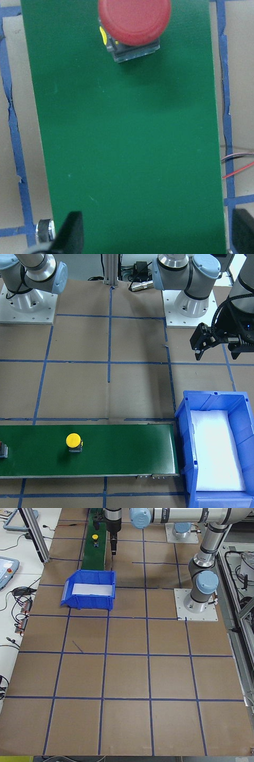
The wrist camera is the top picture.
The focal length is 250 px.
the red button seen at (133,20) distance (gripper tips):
121 millimeters
